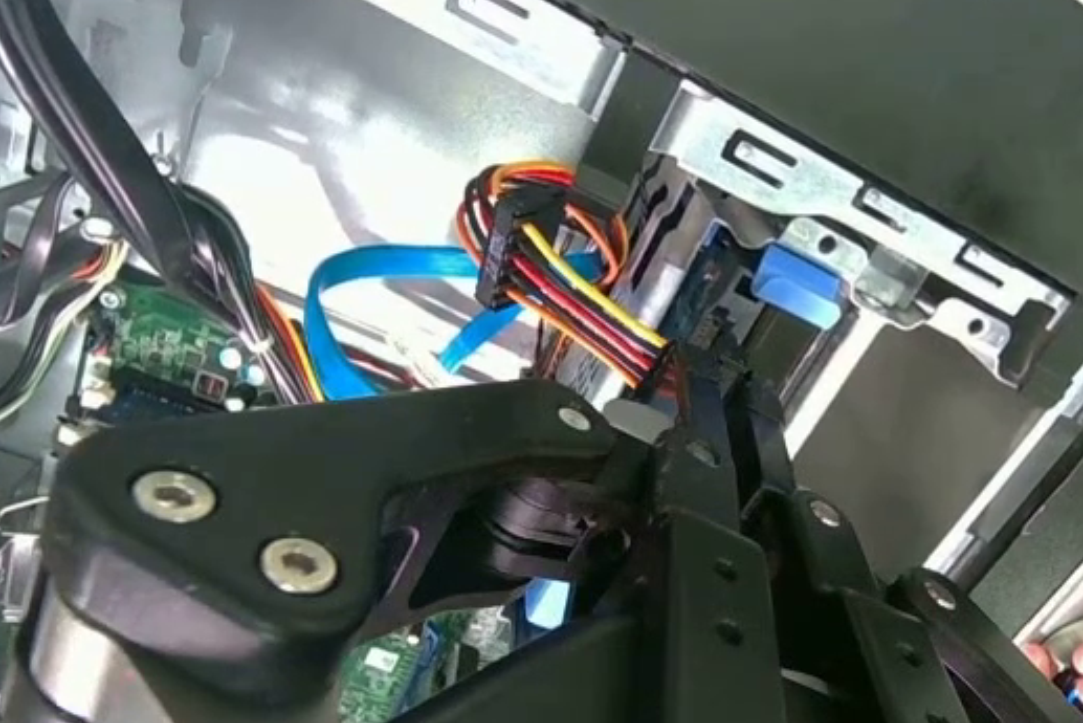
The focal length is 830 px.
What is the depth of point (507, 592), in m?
0.12
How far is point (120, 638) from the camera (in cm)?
6.8
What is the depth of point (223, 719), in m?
0.07
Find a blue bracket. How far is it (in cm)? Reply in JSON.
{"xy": [805, 281], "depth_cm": 15.6}
